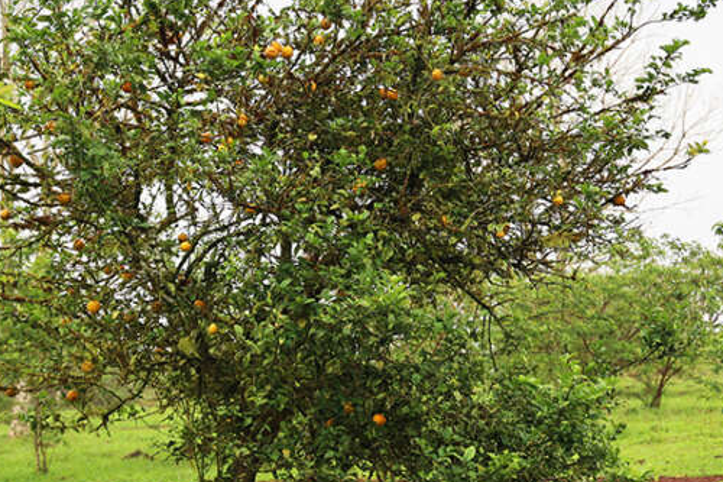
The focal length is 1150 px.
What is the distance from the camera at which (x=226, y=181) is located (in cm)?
1092

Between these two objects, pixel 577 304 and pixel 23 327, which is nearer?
pixel 23 327

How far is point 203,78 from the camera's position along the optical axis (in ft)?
36.6

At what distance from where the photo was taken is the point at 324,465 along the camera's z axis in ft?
35.4

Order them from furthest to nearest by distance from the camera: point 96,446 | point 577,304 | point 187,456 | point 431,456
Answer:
1. point 96,446
2. point 577,304
3. point 187,456
4. point 431,456

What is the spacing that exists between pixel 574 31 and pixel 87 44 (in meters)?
4.63

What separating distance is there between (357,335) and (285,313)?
3.09ft

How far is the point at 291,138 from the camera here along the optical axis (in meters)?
11.5

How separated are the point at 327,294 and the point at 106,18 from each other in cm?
342

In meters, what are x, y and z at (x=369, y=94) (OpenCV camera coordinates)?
(0.09, -1.40, 11.27)

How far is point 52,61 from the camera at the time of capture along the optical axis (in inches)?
458

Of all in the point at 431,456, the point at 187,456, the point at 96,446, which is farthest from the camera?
the point at 96,446

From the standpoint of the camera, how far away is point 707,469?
28.0 meters

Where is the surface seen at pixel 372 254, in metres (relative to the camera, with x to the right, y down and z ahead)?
(0.10, 0.12, 10.57)

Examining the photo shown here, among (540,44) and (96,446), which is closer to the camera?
(540,44)

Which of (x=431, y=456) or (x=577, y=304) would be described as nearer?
(x=431, y=456)

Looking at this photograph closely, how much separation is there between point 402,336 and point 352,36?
285cm

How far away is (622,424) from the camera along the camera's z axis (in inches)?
404

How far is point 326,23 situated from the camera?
1114 centimetres

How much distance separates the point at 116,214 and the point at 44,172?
3.68 feet

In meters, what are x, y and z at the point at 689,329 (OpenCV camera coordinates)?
(3.30, 0.88, 11.36)

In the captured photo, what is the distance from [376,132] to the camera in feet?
36.5

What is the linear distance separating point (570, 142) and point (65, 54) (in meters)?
4.92
